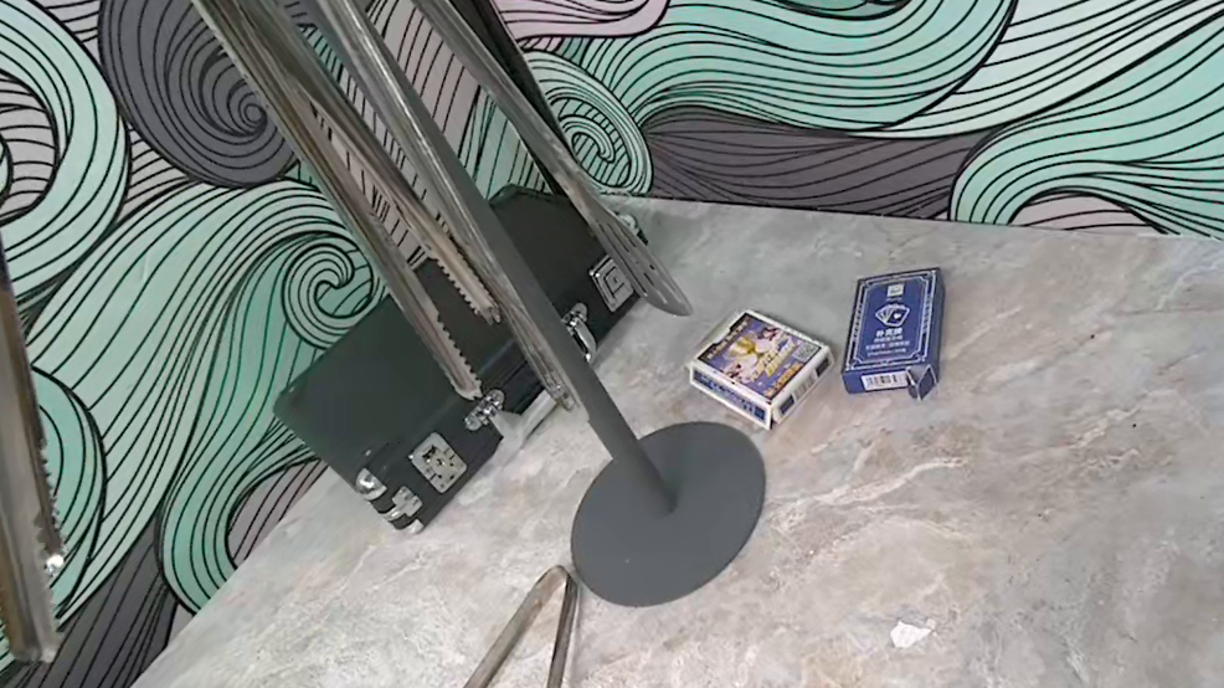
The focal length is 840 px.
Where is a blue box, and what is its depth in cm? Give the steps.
Location: (899, 304)
Edge pixels: (850, 327), (942, 334)
Size in the image = √((942 - 850)² + (334 - 327)²) = 92 px
True size ≈ 6.3 cm
Depth = focal length · true size / size in the image = 840 · 6.3 / 92 = 57.5 cm
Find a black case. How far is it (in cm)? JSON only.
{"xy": [370, 402], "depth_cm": 68.1}
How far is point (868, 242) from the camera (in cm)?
67.8
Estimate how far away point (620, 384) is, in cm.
68.0
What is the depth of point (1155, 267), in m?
0.551
